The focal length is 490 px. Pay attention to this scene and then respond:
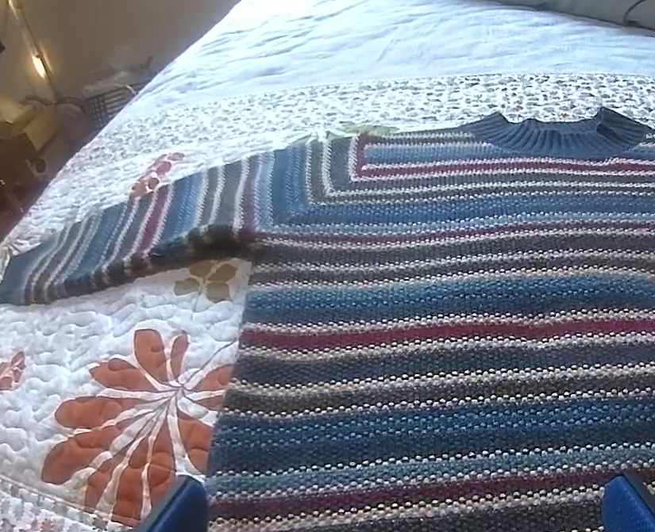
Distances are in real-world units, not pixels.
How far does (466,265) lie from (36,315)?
0.403 meters

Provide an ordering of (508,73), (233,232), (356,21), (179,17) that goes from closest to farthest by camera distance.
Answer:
(233,232)
(508,73)
(356,21)
(179,17)

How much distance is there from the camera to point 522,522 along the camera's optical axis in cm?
19.7

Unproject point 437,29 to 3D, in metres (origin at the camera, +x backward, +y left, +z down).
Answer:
(-0.805, -0.182, -0.442)

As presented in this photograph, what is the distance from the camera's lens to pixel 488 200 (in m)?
0.378

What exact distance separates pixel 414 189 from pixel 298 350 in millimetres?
187

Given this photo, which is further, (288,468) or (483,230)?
(483,230)

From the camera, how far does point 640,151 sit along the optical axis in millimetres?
393

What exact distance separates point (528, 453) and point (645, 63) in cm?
65.5

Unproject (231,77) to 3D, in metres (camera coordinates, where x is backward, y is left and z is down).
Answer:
(-0.809, 0.177, -0.336)

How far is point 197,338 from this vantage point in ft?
1.103

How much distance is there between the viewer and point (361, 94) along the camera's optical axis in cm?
62.6

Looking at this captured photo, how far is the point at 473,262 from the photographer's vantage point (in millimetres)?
326

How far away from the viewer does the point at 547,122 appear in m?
0.467

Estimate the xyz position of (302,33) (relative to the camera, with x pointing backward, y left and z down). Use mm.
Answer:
(-915, 65, -476)

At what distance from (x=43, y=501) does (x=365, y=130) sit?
0.475m

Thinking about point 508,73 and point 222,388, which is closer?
point 222,388

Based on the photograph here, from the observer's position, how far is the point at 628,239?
306 mm

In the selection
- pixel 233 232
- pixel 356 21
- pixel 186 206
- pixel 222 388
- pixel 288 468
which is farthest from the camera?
pixel 356 21

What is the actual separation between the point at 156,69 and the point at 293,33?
4.481ft

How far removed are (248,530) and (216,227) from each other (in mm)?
241

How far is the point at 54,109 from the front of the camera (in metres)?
2.038

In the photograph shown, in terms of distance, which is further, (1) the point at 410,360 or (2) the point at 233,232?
(2) the point at 233,232
